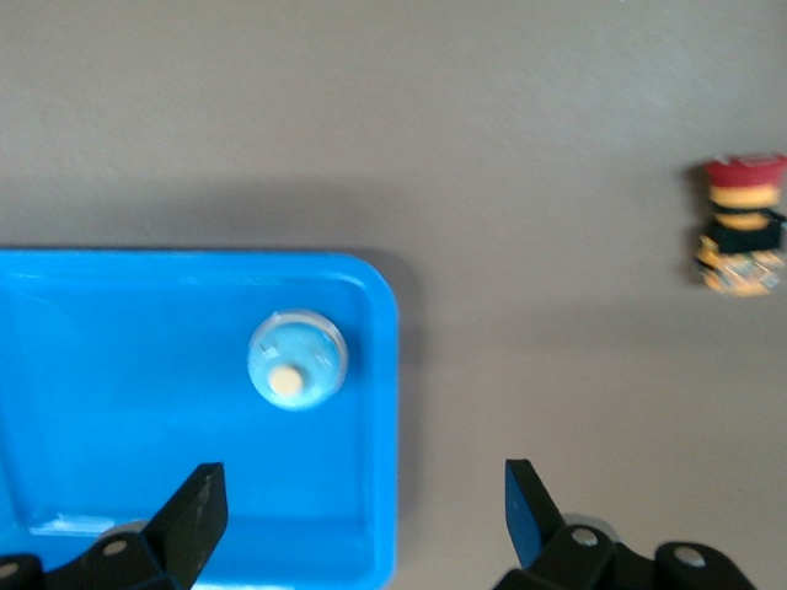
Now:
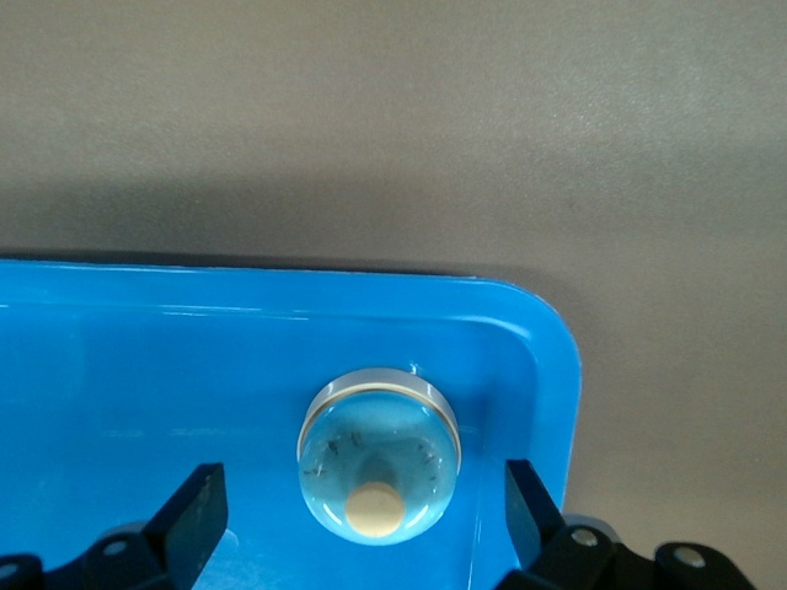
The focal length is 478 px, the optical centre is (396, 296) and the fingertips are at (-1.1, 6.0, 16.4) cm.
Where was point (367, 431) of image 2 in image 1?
[283, 342]
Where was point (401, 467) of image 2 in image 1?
[301, 360]
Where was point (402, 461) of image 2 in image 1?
[302, 357]
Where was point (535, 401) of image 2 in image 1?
[372, 326]
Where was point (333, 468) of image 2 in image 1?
[265, 361]
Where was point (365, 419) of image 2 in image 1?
[283, 336]
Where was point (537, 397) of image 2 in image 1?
[373, 324]
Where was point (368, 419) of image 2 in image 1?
[285, 336]
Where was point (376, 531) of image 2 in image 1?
[288, 394]
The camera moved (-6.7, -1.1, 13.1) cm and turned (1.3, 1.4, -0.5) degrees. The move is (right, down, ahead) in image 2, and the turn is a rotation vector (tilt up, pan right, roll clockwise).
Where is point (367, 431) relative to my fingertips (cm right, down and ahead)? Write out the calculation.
Same point in image 1: (283, 342)
Lens distortion: small
Without the rotation = (283, 342) rotated by (-1.3, -1.4, 0.5) degrees = (270, 352)
Shift in x = 270 - 367 = -97 px
Pixels from centre = 270 - 396 = -126 px
Depth = (focal length · move right - pixels from centre · move ahead) / shift = (478 · (-6.7) - (-126) · 13.1) / (-97) = (-3202.6 - (-1650.6)) / (-97) = -1552 / (-97) = 16.0 cm
Right of the camera = (x - centre x) · depth / focal length = (367 - 396) · 16.0 / 478 = -1.0 cm
Down from the camera = (y - centre y) · depth / focal length = (431 - 296) · 16.0 / 478 = 4.5 cm
Offset = (right, down, depth) - fingertips = (-1.0, 4.5, 16.0) - (-1.1, 6.0, 16.4) = (0.1, -1.5, -0.4) cm
Is that point where the fingertips would close? maybe
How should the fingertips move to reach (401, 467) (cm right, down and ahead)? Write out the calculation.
Same point in image 1: (301, 360)
Lens distortion: small
Without the rotation = (301, 360) rotated by (-1.3, -1.4, 0.5) degrees = (288, 371)
Shift in x = 288 - 401 = -113 px
Pixels from centre = 288 - 396 = -108 px
Depth = (focal length · move right - pixels from centre · move ahead) / shift = (478 · (-6.7) - (-108) · 13.1) / (-113) = (-3202.6 - (-1414.8)) / (-113) = -1787.8 / (-113) = 15.8 cm
Right of the camera = (x - centre x) · depth / focal length = (401 - 396) · 15.8 / 478 = 0.2 cm
Down from the camera = (y - centre y) · depth / focal length = (467 - 296) · 15.8 / 478 = 5.7 cm
Offset = (right, down, depth) - fingertips = (0.2, 5.7, 15.8) - (-1.1, 6.0, 16.4) = (1.3, -0.3, -0.6) cm
Is that point where the fingertips would close? yes
